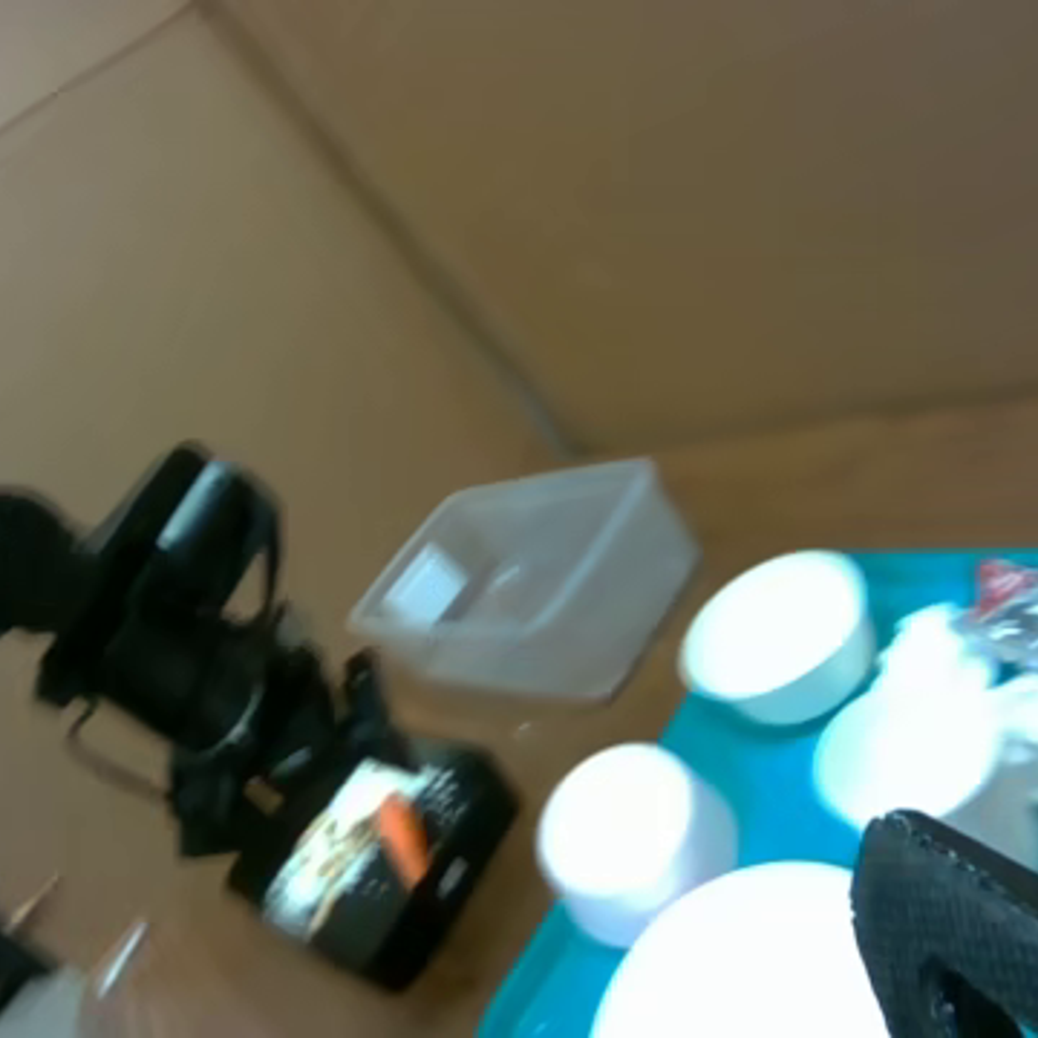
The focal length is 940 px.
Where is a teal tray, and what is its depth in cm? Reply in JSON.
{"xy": [751, 759], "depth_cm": 57.2}
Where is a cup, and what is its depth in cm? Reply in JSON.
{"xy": [635, 834], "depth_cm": 51.5}
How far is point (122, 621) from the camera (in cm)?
42.7
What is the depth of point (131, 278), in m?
0.910
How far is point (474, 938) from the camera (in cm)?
62.3
